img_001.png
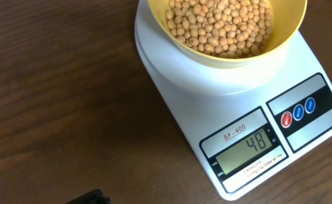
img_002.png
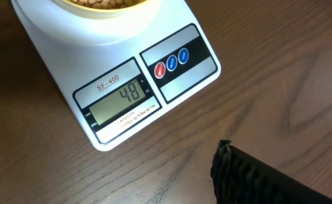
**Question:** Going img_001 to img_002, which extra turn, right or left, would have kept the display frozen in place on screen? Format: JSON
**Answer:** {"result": "left"}

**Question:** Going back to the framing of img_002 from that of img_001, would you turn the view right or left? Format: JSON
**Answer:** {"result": "right"}

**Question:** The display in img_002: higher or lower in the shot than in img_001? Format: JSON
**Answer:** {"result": "higher"}

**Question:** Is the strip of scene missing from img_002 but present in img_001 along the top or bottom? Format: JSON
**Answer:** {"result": "top"}

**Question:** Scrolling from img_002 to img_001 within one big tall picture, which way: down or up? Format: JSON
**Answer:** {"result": "up"}

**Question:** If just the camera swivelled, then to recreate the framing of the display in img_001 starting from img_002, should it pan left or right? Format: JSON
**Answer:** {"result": "left"}

